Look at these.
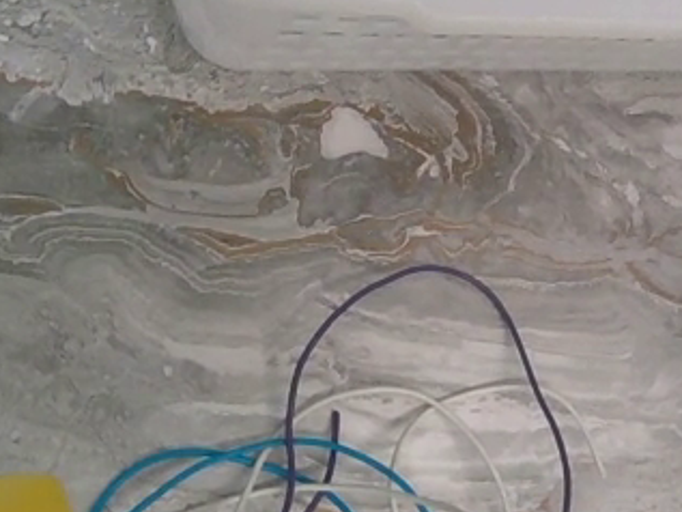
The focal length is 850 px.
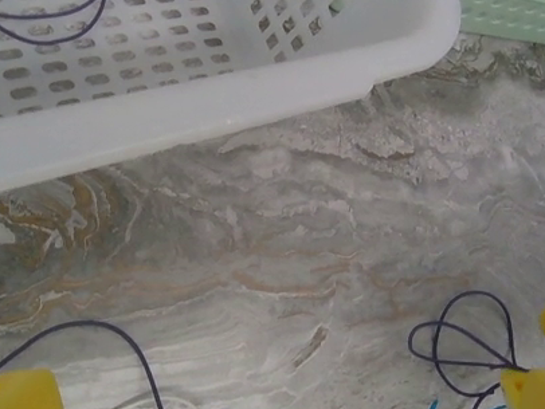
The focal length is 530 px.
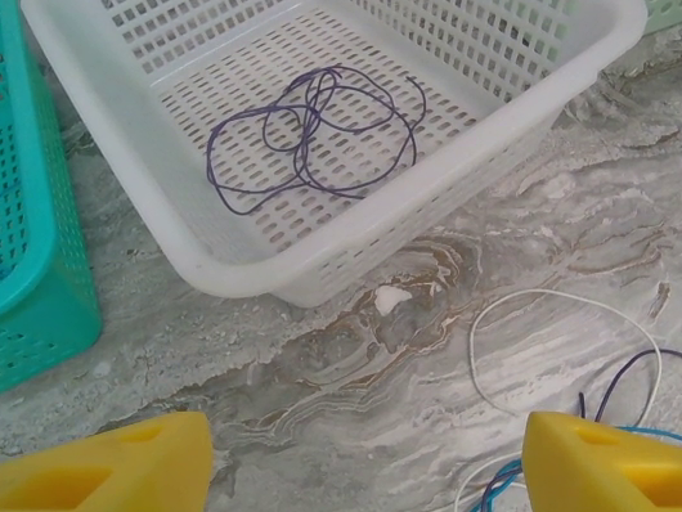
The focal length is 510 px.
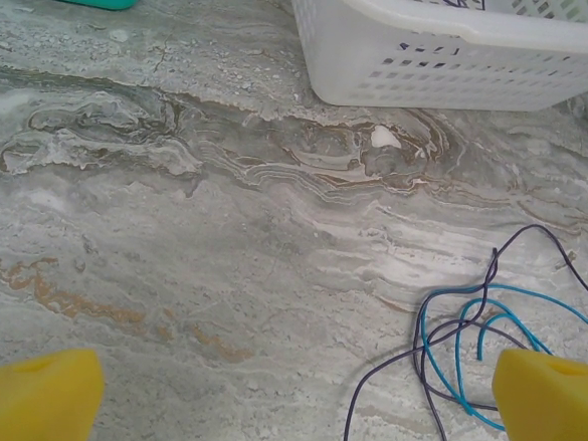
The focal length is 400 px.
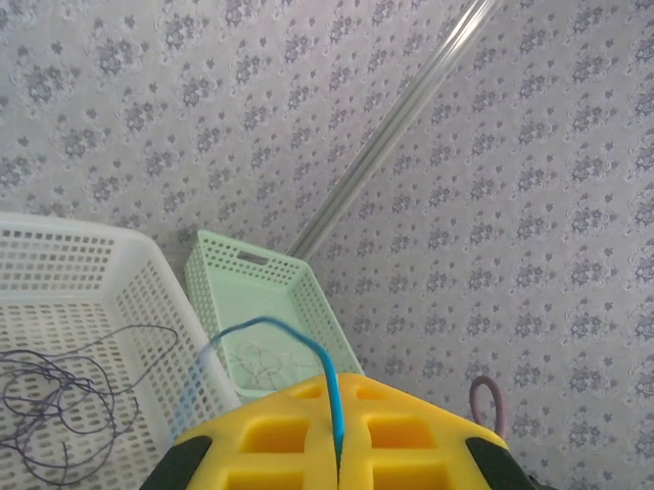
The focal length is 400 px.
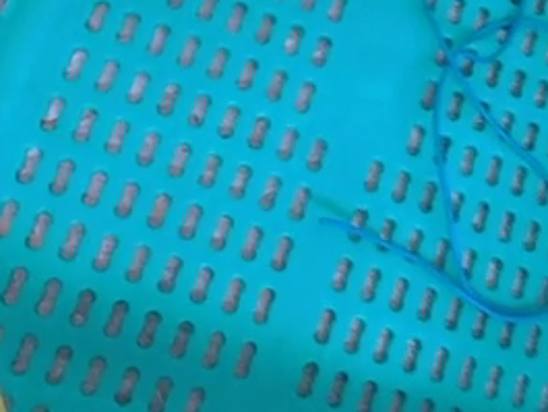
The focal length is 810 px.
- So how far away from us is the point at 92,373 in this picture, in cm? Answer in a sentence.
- Relative to the camera, the point at 92,373 sits at a depth of 23 cm.
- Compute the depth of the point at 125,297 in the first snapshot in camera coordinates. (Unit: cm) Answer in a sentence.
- The point at 125,297 in the first snapshot appears at a camera distance of 24 cm.
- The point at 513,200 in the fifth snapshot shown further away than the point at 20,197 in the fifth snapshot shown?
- yes
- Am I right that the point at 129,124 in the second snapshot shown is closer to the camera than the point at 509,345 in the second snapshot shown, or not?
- yes
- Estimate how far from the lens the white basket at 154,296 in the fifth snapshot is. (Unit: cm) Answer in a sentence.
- Along the camera's viewing axis, the white basket at 154,296 in the fifth snapshot is 53 cm out.
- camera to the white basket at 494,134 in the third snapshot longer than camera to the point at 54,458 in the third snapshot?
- yes
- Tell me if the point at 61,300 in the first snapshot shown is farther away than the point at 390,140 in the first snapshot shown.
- no
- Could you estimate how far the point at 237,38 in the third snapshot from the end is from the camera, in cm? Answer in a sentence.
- Relative to the camera, the point at 237,38 in the third snapshot from the end sits at a depth of 26 cm.
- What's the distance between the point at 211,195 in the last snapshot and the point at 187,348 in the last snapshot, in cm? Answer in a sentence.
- The 3D distance between the point at 211,195 in the last snapshot and the point at 187,348 in the last snapshot comes to 4 cm.
